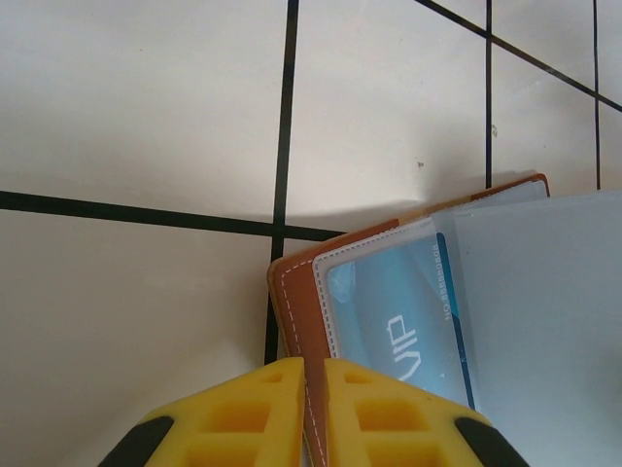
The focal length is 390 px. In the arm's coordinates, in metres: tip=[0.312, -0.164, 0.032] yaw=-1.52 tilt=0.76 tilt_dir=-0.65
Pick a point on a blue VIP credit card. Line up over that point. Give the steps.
Blue VIP credit card: pixel (396, 318)
Where the gripper would land: (274, 358)
Gap right in the picture ≈ 0.037 m
Gap up in the picture ≈ 0.010 m
Picture right, in the arm's axes = (cos(yaw), sin(yaw)) = (cos(-1.52), sin(-1.52)) = (0.051, -0.999)
Picture up, in the arm's axes = (-sin(yaw), cos(yaw)) = (0.999, 0.051)
Move = gap right * picture right + gap up * picture up = 0.037 * (0.051, -0.999) + 0.010 * (0.999, 0.051) = (0.012, -0.036) m
Target = tip + move = (0.312, -0.164) + (0.012, -0.036) = (0.324, -0.200) m
Length of the move = sqrt(0.012^2 + (-0.036)^2) = 0.038 m
Already lined up (within 0.02 m)? 0.038 >= 0.02, so no
